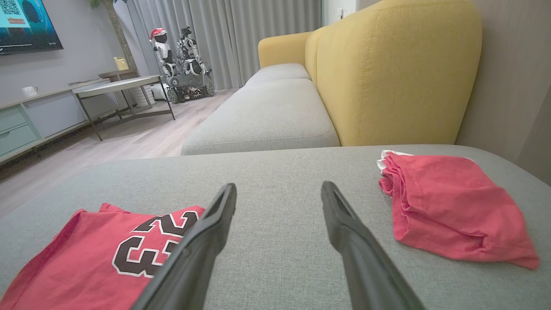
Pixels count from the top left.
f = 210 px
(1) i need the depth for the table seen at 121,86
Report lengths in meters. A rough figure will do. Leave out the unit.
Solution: 1.9
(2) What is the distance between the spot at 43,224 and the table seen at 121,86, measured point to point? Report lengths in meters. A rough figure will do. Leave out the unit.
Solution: 2.0
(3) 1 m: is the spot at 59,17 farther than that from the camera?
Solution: Yes.
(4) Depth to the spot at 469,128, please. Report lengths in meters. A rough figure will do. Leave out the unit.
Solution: 0.6
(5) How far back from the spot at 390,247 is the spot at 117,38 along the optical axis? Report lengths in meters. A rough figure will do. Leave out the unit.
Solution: 2.6
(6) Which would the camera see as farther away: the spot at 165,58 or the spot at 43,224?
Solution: spot at 165,58
